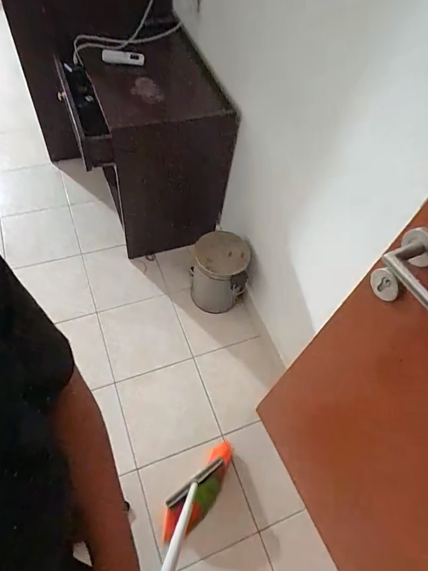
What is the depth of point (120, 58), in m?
1.166
